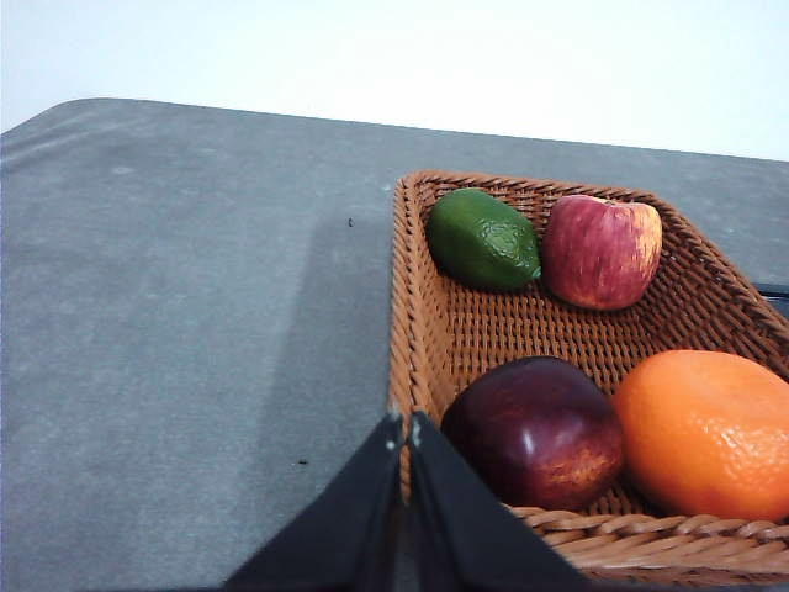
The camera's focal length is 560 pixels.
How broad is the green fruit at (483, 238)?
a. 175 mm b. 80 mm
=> b
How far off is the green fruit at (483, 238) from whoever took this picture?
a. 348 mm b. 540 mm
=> a
